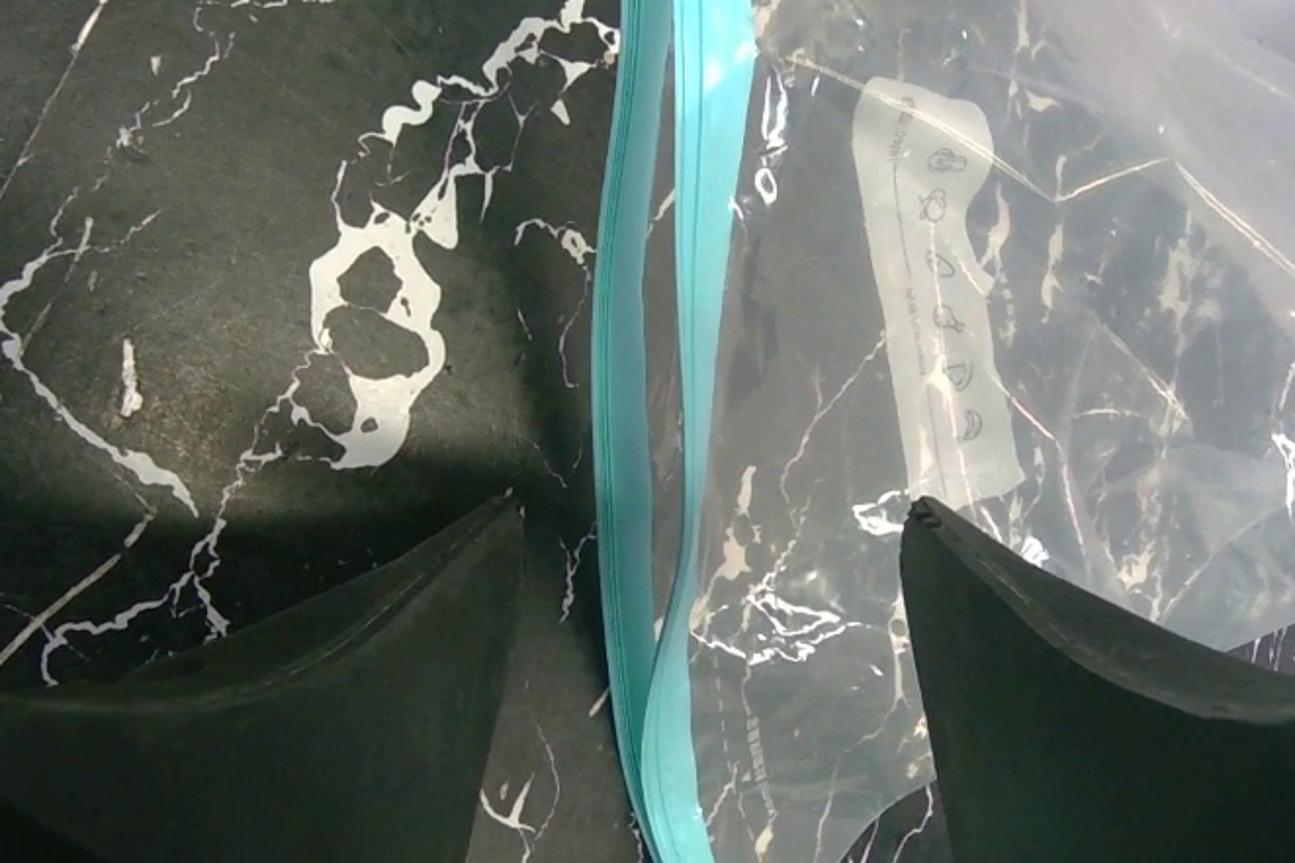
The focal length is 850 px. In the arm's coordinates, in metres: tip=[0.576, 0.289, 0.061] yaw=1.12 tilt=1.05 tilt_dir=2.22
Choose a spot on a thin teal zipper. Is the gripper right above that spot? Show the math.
Thin teal zipper: at (625, 415)
Where the gripper would land: (644, 502)
Offset right in the picture ≈ -0.004 m
Offset up in the picture ≈ 0.017 m
Picture right, in the arm's axes = (cos(yaw), sin(yaw)) = (cos(1.12), sin(1.12)) = (0.436, 0.900)
Picture up, in the arm's axes = (-sin(yaw), cos(yaw)) = (-0.900, 0.436)
Move = offset right · picture right + offset up · picture up = -0.004 · (0.436, 0.900) + 0.017 · (-0.900, 0.436) = (-0.017, 0.004) m
Target = tip + move = (0.576, 0.289) + (-0.017, 0.004) = (0.559, 0.293) m
Length of the move = √((-0.017)² + 0.004²) = 0.017 m
Lined up (within 0.02 m)? 0.017 < 0.02, so yes
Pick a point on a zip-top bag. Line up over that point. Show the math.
Zip-top bag: at (1065, 357)
Where the gripper would land: (644, 502)
Offset right in the picture ≈ 0.181 m
Offset up in the picture ≈ 0.035 m
Picture right, in the arm's axes = (cos(yaw), sin(yaw)) = (cos(1.12), sin(1.12)) = (0.436, 0.900)
Picture up, in the arm's axes = (-sin(yaw), cos(yaw)) = (-0.900, 0.436)
Move = offset right · picture right + offset up · picture up = 0.181 · (0.436, 0.900) + 0.035 · (-0.900, 0.436) = (0.047, 0.178) m
Target = tip + move = (0.576, 0.289) + (0.047, 0.178) = (0.623, 0.467) m
Length of the move = √(0.047² + 0.178²) = 0.184 m
Lined up already (within 0.02 m)? 0.184 ≥ 0.02, so no
